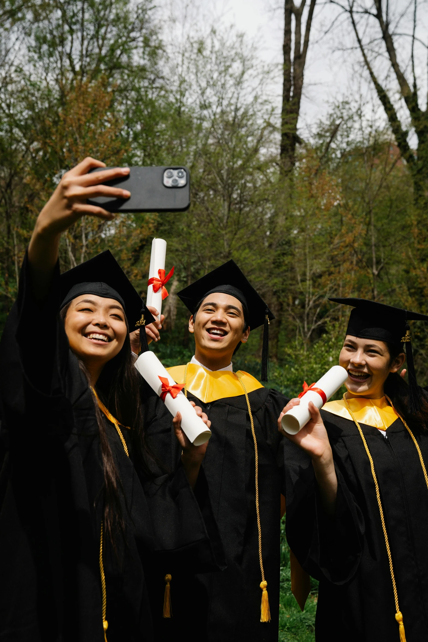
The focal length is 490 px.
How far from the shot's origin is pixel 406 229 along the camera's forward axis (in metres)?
12.5

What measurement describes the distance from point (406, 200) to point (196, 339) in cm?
1276

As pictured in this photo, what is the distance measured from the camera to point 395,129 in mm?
11656

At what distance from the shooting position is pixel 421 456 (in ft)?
8.27

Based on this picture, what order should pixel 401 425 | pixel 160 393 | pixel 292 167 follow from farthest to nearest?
1. pixel 292 167
2. pixel 401 425
3. pixel 160 393

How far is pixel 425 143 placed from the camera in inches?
470

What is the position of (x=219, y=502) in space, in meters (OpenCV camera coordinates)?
(0.03, 0.90, 2.44)

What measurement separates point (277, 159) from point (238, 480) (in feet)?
35.4

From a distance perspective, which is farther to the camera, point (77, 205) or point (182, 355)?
point (182, 355)

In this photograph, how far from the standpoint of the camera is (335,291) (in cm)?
1095

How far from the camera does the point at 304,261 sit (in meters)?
11.2

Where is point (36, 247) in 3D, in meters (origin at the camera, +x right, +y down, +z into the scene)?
(-0.52, -0.21, 1.43)

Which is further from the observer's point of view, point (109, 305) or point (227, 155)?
point (227, 155)

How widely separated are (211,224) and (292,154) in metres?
3.86

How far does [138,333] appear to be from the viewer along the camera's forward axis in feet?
9.53

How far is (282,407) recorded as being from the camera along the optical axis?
2.79 meters

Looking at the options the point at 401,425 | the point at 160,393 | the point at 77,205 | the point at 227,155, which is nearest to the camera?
the point at 77,205

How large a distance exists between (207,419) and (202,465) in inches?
21.2

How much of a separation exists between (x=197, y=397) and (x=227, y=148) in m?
8.32

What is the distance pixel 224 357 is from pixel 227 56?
9208 millimetres

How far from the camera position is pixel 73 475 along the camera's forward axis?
1655 millimetres

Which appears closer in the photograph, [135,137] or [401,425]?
[401,425]

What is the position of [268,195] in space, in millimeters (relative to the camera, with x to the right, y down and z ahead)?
(1177, -2703, 10617)
